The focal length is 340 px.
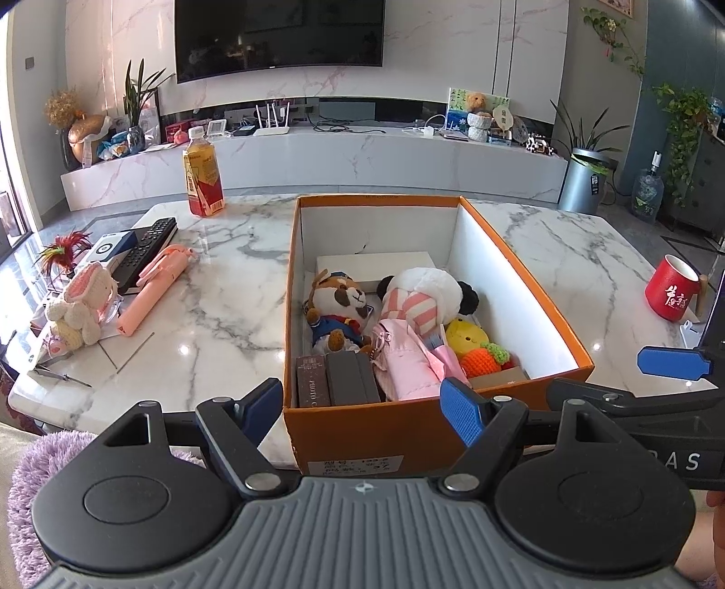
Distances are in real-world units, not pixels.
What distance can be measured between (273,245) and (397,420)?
0.412 meters

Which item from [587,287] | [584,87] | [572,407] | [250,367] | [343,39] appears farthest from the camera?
[584,87]

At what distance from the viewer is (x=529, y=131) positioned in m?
1.817

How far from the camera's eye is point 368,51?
1465 millimetres

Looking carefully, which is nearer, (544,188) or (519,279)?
(519,279)

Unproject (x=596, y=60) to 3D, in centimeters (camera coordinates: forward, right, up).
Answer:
(142.1, 157.3, 163.9)

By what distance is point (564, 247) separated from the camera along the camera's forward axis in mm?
577

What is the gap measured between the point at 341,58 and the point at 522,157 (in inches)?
46.51

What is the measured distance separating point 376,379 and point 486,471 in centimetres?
18.7

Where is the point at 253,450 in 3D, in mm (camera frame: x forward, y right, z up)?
(72, -26, -35)

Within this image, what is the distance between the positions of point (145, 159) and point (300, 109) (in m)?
1.000

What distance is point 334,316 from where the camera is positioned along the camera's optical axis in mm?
332

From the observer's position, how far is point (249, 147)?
165.0 centimetres

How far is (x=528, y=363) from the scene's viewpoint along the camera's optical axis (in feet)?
0.934

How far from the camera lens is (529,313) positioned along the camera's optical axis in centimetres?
28.2

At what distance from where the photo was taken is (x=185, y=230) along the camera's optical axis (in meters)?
0.571

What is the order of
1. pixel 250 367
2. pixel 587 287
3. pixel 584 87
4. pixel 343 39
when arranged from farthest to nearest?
pixel 584 87, pixel 343 39, pixel 587 287, pixel 250 367

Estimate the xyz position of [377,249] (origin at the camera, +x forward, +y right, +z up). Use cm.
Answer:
(45.3, 1.9, 7.2)

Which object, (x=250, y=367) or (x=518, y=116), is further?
(x=518, y=116)

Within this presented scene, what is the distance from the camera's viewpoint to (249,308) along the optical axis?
410 millimetres

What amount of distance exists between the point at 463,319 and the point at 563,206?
6.092 ft

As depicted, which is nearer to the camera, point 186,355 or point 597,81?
point 186,355

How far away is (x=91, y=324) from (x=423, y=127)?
6.321 feet
